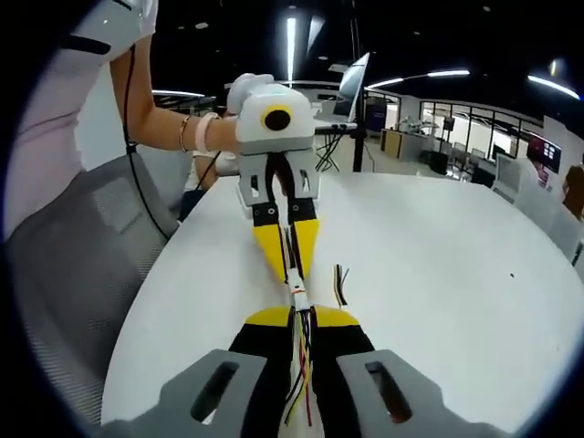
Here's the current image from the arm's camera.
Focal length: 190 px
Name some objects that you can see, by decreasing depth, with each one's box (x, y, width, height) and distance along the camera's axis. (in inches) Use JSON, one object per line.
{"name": "gray mesh chair", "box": [439, 141, 15, 17], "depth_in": 150.0}
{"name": "computer monitor", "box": [443, 117, 11, 14], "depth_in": 117.9}
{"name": "computer monitor", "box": [333, 53, 37, 69], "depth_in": 20.0}
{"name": "bracelet", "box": [195, 112, 25, 41], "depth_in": 9.0}

